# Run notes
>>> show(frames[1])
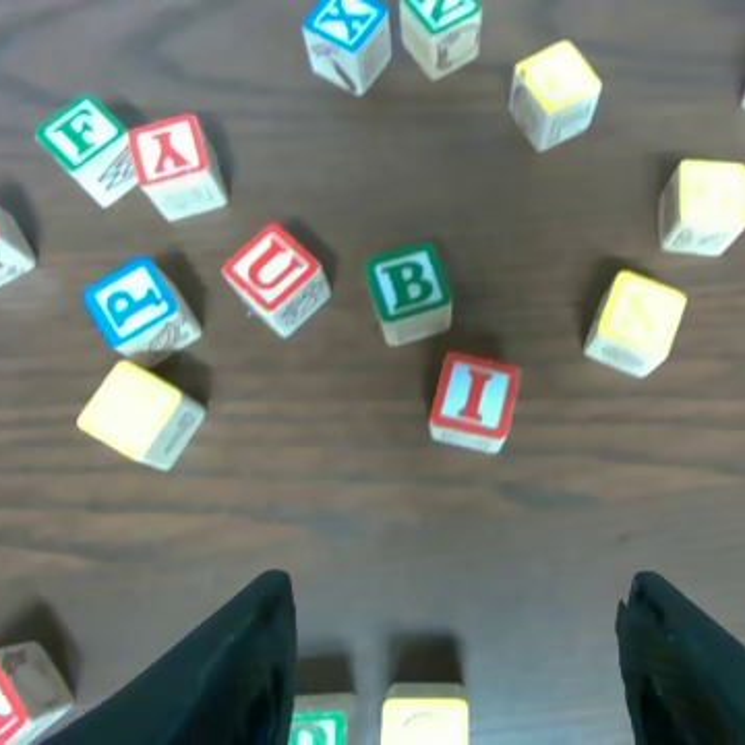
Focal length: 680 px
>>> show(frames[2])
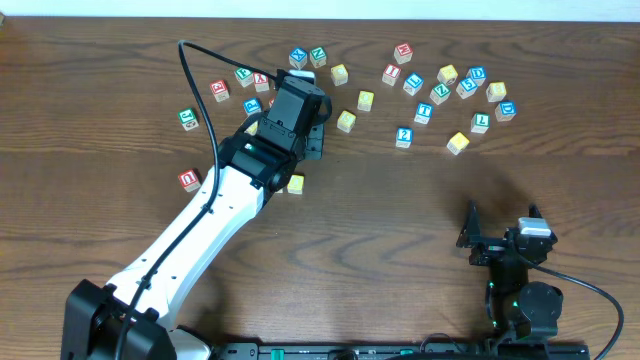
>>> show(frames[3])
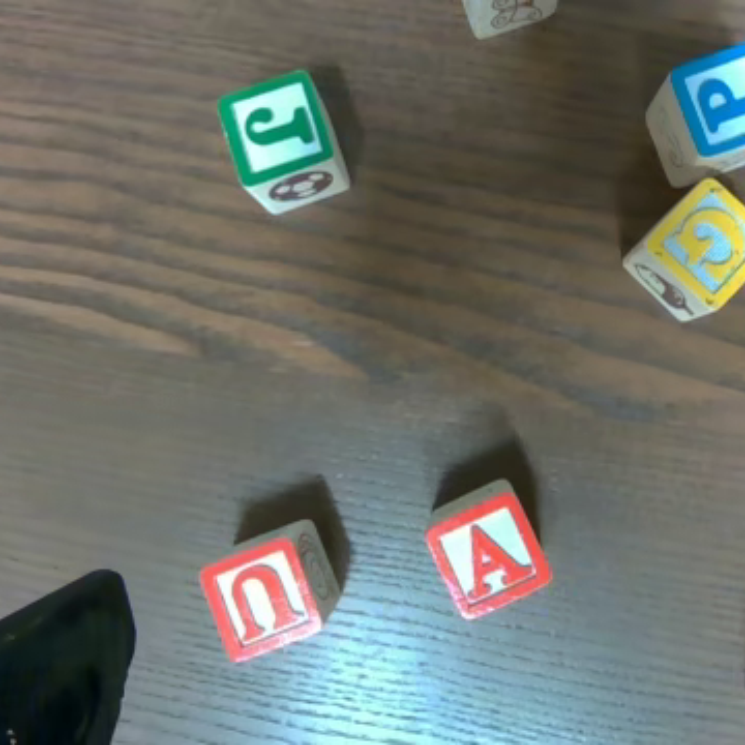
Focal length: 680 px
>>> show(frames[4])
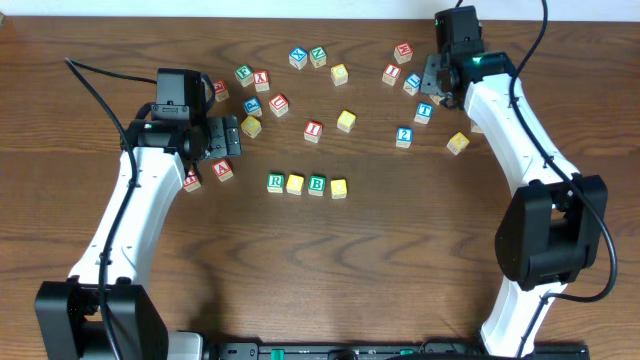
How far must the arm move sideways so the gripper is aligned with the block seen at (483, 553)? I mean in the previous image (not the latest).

Right by 0.9 cm

